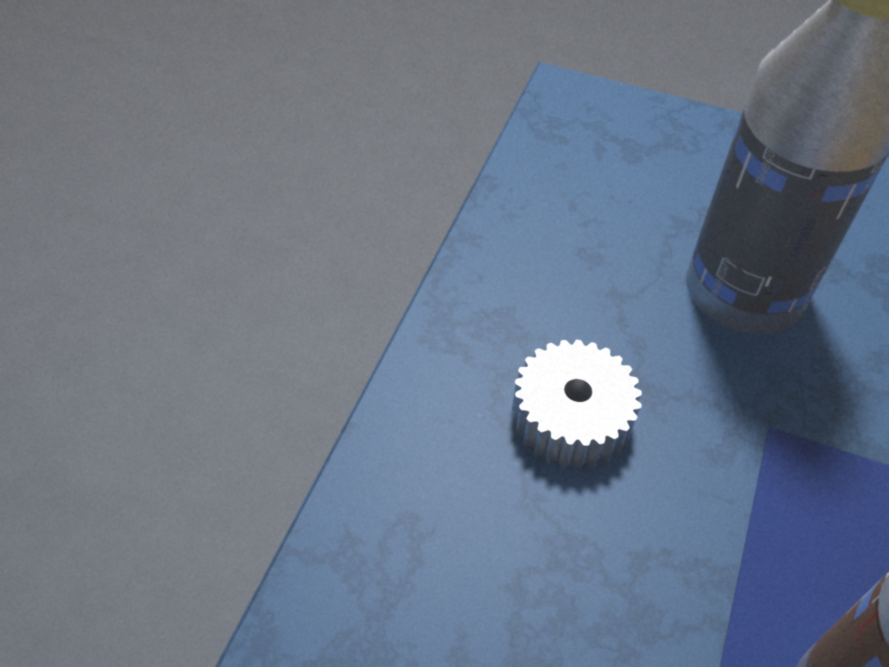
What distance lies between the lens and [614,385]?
39.1cm

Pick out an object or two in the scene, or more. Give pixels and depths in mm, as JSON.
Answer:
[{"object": "gear", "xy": [567, 420], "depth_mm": 379}]

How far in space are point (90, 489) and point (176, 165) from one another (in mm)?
713

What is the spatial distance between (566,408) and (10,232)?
1.56m

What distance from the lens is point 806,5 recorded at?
7.164ft

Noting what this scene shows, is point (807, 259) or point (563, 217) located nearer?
point (807, 259)

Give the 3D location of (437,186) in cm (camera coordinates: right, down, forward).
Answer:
(-1.4, -28.7, 177.3)

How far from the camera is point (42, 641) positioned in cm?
122.0

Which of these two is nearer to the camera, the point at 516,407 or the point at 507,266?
the point at 516,407

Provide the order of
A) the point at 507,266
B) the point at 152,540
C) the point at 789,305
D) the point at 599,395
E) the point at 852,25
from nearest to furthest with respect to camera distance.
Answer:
the point at 852,25
the point at 599,395
the point at 789,305
the point at 507,266
the point at 152,540

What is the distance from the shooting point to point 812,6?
7.150 feet

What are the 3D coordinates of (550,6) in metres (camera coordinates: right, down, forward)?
(0.252, -0.778, 2.157)

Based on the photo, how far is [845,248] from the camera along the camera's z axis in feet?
1.55

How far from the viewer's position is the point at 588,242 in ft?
1.54

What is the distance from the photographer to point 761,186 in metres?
0.37

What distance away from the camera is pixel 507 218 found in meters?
0.48

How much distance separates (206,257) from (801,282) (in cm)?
137.7

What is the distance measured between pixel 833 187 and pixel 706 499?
0.450ft
